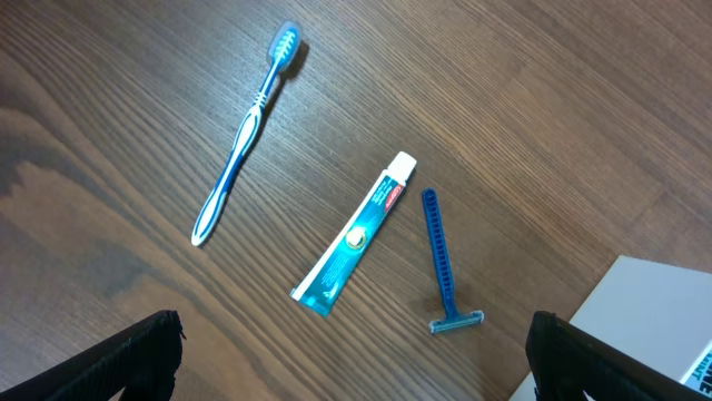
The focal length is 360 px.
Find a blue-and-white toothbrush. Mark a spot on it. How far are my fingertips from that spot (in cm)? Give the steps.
Where the fingertips would meet: at (353, 329), depth ≈ 9.5 cm
Blue-and-white toothbrush: at (285, 42), depth ≈ 27.2 cm
Forward = object depth - fingertip depth = 27.2 - 9.5 = 17.7 cm
Right of the fingertips ≈ -5.3 cm
Down from the fingertips ≈ -15.4 cm
Straight-line distance = sqrt(forward^2 + right^2 + down^2) = sqrt(17.7^2 + (-5.3)^2 + (-15.4)^2) = 24.1 cm
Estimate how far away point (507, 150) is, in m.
0.301
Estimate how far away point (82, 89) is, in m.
0.283
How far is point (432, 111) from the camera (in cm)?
29.8
